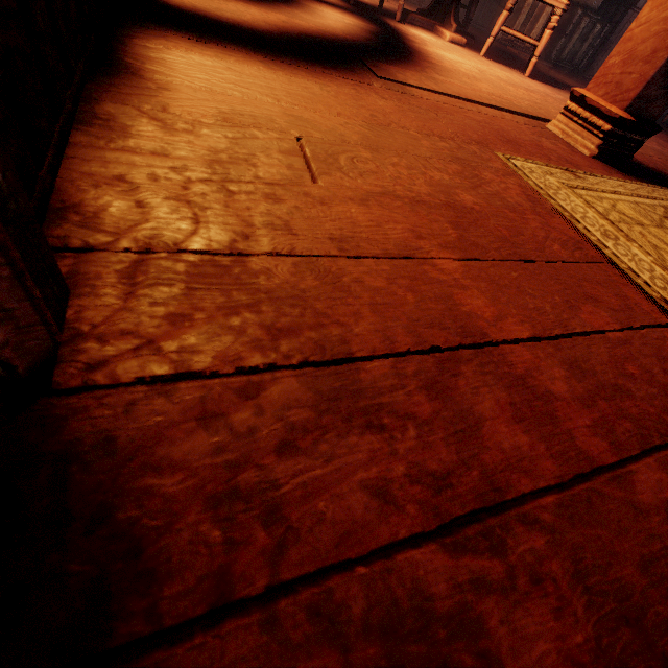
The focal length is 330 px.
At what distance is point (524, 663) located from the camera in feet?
1.04

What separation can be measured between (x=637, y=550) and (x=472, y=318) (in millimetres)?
384

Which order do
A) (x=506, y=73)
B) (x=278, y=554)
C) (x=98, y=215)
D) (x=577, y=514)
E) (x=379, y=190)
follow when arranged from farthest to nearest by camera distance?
(x=506, y=73) → (x=379, y=190) → (x=98, y=215) → (x=577, y=514) → (x=278, y=554)

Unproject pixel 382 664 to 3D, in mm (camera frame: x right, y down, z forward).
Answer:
(42, 285, 288)

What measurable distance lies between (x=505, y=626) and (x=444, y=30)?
4.45m

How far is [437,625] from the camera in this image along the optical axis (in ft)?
1.04

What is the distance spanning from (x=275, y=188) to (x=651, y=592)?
0.86 metres

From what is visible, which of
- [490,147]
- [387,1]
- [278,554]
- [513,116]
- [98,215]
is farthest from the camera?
[387,1]

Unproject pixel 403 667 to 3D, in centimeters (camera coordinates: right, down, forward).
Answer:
(6, 29, 29)

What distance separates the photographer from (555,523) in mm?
414

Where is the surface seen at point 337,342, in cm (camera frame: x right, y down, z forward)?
(1, 1, 50)

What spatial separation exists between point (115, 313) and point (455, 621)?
1.67 feet

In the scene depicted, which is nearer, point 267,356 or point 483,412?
point 267,356

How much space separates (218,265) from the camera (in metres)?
0.53

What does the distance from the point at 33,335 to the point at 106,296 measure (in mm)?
113

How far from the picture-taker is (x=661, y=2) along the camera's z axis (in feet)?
4.91

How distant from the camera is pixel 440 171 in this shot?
1047 millimetres

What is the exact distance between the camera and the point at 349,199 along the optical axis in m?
0.78

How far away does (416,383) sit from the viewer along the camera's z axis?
0.49m

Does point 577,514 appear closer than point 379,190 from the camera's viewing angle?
Yes

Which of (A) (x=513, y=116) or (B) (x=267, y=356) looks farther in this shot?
(A) (x=513, y=116)

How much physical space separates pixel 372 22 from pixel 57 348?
11.2 ft

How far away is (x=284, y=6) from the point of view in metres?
2.04
